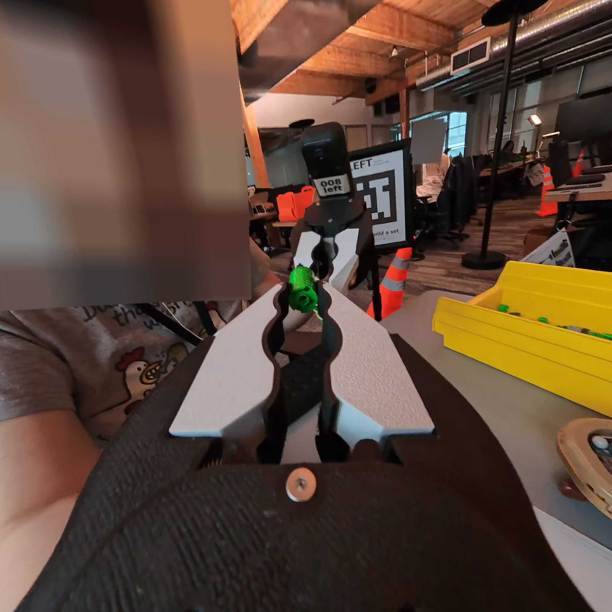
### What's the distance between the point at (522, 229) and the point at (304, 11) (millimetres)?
3803 mm.

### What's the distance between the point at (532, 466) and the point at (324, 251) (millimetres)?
312 mm.

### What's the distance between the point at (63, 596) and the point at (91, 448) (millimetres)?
303 mm.

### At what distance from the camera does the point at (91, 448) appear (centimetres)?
26.0 cm.

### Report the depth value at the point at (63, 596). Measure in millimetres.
39 mm.

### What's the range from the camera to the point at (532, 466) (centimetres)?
26.3 cm.

